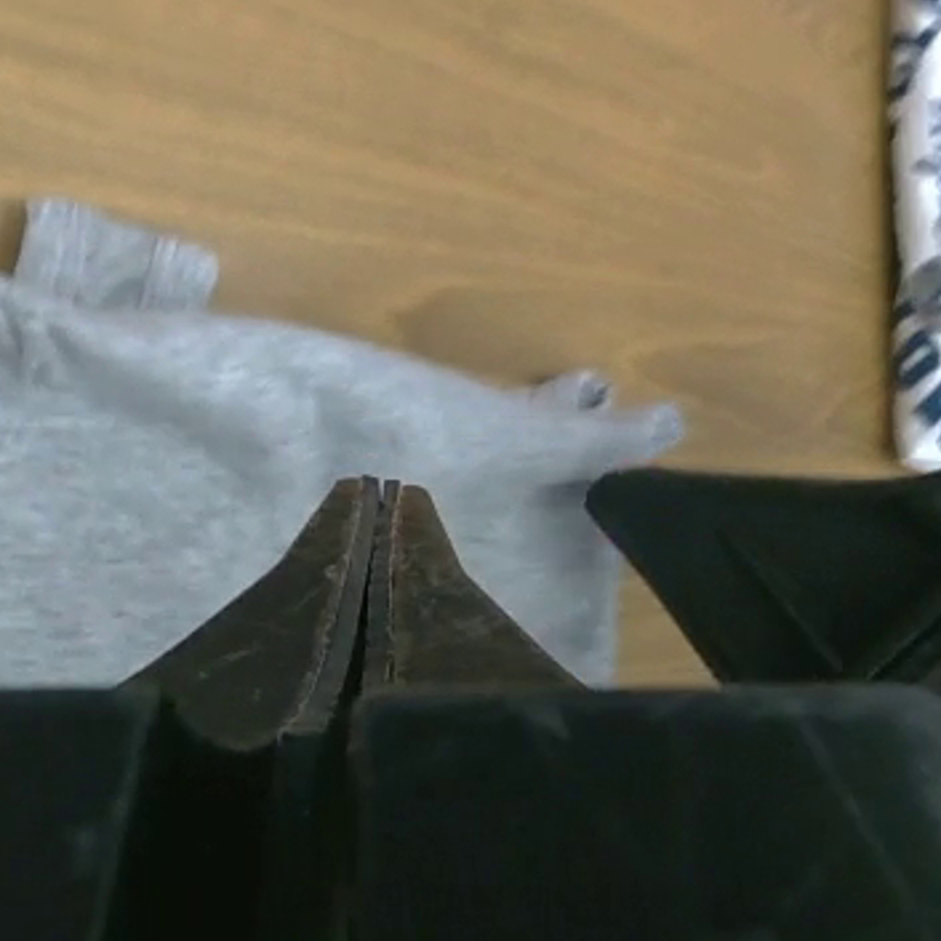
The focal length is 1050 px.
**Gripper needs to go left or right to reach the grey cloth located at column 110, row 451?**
Left.

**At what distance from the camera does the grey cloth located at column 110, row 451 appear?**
24 cm.

